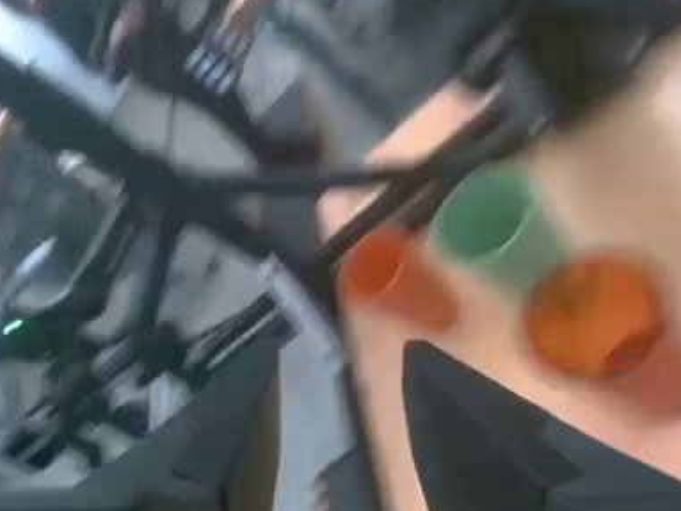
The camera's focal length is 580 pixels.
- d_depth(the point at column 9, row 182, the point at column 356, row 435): 2693 millimeters
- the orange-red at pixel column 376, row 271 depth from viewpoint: 562 millimeters
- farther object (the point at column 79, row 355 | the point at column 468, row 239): The point at column 79, row 355
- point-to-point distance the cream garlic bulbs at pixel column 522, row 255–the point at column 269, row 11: Not found
